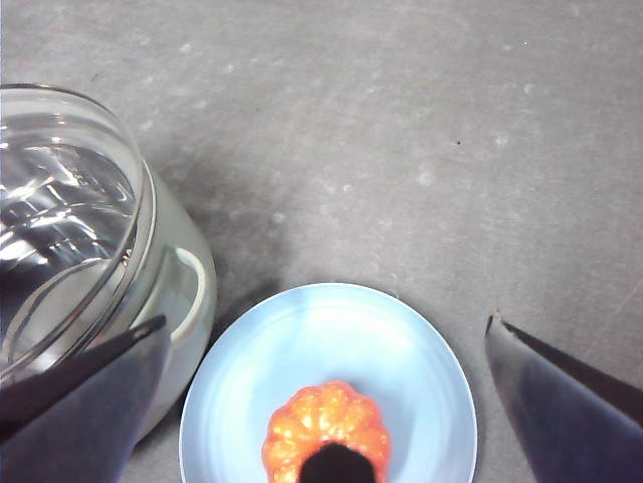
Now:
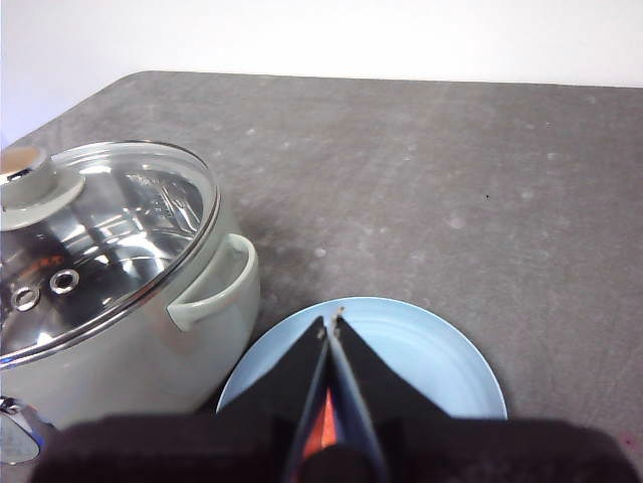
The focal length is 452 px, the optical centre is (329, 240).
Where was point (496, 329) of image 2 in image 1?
[465, 308]
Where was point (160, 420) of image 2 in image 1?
on the gripper
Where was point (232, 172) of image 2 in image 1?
[169, 107]
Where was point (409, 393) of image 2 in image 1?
on the gripper
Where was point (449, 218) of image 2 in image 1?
[418, 172]
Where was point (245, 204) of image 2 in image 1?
[189, 153]
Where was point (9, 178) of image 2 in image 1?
out of view
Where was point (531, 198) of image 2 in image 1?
[506, 146]
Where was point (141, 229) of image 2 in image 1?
[65, 205]
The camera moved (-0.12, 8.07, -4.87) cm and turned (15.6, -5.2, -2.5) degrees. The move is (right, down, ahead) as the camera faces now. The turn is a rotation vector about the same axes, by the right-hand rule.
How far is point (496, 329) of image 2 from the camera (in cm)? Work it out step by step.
Match in image 1: (465, 308)
Lens distortion: small
With the camera's turn undone = (465, 308) rotated by (-15.6, 5.2, 2.5) degrees = (519, 455)
Disparity in y = 455 - 329 = 126 px
Pixels from centre = 455 - 240 = 215 px
Depth = (focal length * move down - pixels from centre * move ahead) / disparity = (452 * 8.07 - 215 * (-4.87)) / 126 = (3647.64 - (-1047.05)) / 126 = 4694.69 / 126 = 37.3 cm
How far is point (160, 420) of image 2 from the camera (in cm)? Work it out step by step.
Match in image 1: it moves with the camera, so can't triangulate
Depth by eye: about 5.7 cm
